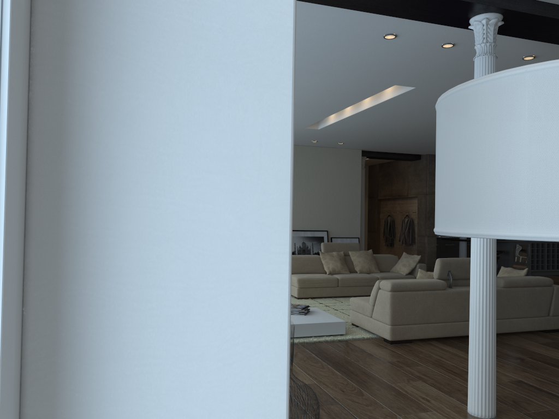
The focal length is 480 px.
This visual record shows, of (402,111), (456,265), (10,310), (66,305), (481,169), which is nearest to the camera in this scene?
(10,310)

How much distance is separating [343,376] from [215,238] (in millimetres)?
3992

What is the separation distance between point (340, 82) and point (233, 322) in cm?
534

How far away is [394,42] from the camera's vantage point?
172 inches

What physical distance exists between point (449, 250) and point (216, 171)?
14.8 metres

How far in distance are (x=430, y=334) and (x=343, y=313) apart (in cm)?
171

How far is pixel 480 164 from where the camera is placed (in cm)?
110

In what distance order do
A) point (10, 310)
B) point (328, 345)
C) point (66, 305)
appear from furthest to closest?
point (328, 345)
point (66, 305)
point (10, 310)

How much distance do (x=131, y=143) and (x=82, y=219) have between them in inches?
4.3

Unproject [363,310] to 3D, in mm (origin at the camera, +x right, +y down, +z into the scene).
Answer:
(1036, 1252, 5986)

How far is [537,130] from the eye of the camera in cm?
100

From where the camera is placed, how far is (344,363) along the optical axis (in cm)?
469

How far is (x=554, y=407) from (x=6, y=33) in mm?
4310

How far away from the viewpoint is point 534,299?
6.03 metres

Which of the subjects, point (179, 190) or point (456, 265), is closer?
point (179, 190)

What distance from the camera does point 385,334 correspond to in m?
5.48

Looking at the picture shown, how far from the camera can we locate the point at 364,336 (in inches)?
223

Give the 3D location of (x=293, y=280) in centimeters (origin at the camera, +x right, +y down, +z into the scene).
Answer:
(24, 122, 837)

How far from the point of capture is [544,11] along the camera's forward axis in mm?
3508

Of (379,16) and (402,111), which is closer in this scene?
(379,16)

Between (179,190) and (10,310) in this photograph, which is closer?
(10,310)

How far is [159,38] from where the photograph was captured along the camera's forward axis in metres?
0.61

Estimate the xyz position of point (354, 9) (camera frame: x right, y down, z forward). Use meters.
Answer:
(0.53, -1.43, 3.45)
